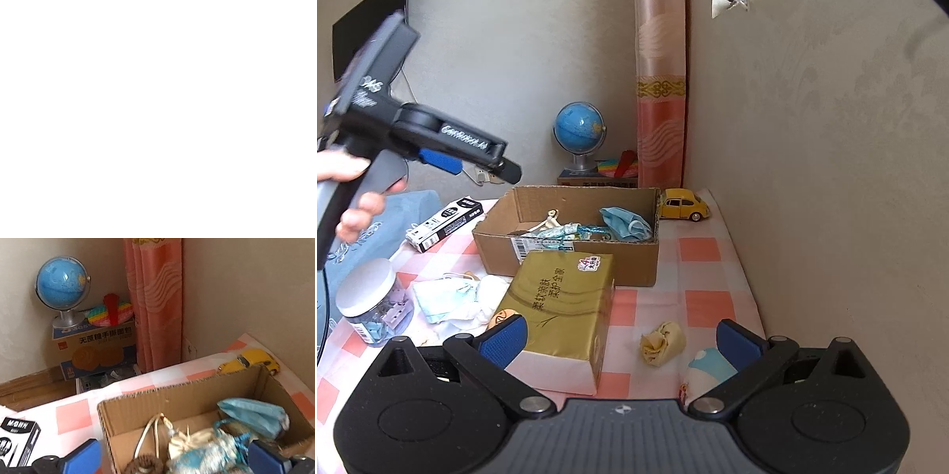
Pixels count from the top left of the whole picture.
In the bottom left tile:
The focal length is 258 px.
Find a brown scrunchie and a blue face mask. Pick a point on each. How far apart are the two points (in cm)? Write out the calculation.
Brown scrunchie: pixel (142, 468), depth: about 28.7 cm
Blue face mask: pixel (253, 416), depth: about 30.4 cm
Offset in the image plane: about 14.7 cm
Depth offset = 30.4 - 28.7 = 1.7 cm
Straight-line distance = sqrt(offset in the image plane^2 + depth offset^2) = sqrt(14.7^2 + 1.7^2) = 14.8 cm
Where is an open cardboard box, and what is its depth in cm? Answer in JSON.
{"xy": [177, 392], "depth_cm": 32.4}
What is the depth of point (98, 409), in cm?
28.6
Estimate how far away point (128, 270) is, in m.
0.820
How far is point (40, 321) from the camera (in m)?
1.038
